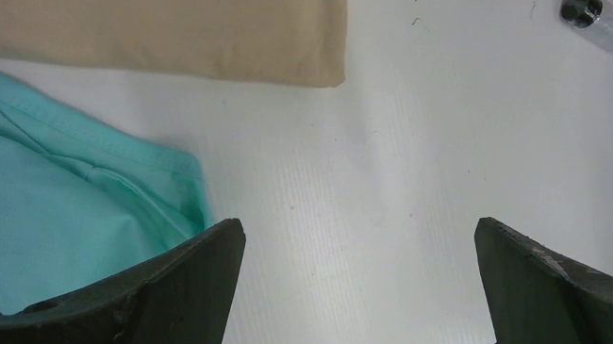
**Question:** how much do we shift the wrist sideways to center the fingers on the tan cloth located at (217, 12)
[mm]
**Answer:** Left 86 mm.

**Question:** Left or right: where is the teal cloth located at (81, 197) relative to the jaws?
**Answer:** Left.

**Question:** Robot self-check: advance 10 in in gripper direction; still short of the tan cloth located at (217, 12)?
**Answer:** No.

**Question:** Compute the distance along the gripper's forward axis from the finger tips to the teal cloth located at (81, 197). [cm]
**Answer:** About 5.0 cm.

